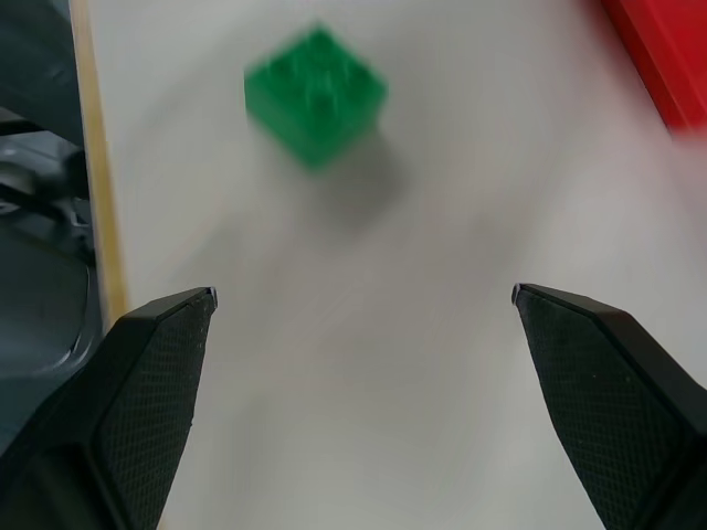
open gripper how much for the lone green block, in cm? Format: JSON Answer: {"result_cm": 4.1}
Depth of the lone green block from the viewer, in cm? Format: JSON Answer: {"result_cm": 14.1}
